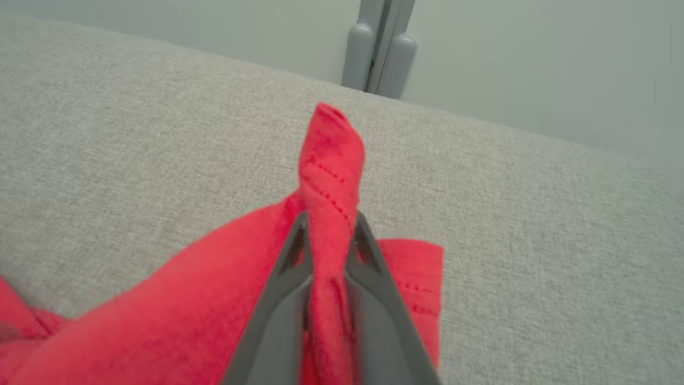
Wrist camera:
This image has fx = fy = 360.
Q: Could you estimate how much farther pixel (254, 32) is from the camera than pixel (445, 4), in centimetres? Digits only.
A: 8.1
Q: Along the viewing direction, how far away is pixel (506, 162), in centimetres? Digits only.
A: 27.2
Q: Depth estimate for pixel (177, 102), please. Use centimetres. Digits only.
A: 25.3
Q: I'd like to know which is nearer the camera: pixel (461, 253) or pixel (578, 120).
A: pixel (461, 253)
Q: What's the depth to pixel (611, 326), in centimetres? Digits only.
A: 19.9
